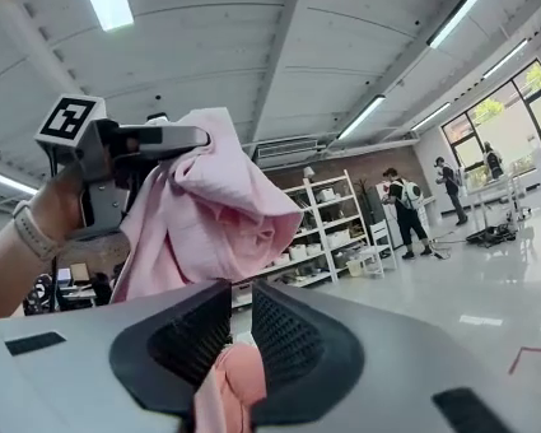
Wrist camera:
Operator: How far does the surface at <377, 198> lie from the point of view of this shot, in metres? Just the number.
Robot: 4.42
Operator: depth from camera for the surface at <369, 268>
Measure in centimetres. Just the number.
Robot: 365
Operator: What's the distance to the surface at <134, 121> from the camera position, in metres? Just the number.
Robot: 1.93
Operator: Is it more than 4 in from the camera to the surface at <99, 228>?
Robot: yes
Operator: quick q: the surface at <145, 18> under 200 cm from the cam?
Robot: yes
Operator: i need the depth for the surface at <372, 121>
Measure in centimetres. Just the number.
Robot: 408
